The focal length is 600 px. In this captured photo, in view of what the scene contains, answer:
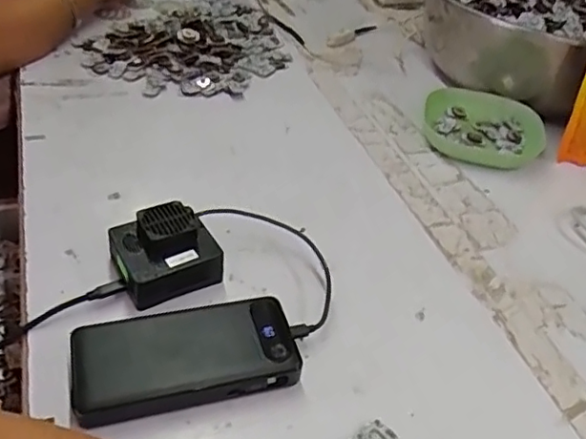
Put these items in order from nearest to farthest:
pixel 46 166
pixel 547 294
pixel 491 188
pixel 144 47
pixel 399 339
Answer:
pixel 399 339, pixel 547 294, pixel 46 166, pixel 491 188, pixel 144 47

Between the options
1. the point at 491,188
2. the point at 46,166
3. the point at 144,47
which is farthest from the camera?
the point at 144,47

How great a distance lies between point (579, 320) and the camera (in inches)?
20.75

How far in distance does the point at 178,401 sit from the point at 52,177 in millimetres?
290

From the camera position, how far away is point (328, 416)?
1.384ft

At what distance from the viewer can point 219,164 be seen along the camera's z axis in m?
0.652

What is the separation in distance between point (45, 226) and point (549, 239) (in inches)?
19.21

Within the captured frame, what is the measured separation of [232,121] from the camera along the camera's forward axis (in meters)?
0.709

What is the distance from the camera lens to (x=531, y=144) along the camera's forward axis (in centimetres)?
72.6

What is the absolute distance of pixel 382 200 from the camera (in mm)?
629

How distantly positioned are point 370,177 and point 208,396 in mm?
330

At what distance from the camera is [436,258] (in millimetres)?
571

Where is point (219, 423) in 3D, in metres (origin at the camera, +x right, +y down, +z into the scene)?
(-0.051, 0.141, 0.413)

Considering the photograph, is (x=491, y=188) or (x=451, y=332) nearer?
(x=451, y=332)

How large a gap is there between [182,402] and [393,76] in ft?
1.964

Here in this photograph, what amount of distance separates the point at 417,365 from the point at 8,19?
0.651 m

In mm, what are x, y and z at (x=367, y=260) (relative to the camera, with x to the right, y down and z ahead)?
(70, 38, 557)

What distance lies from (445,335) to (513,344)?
0.058 metres

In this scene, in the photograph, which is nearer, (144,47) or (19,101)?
(19,101)

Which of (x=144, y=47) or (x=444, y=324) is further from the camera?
(x=144, y=47)

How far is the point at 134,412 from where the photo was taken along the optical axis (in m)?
0.405

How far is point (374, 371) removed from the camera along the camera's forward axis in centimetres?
45.9

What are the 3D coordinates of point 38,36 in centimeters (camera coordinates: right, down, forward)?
(-34.6, -24.9, 81.4)
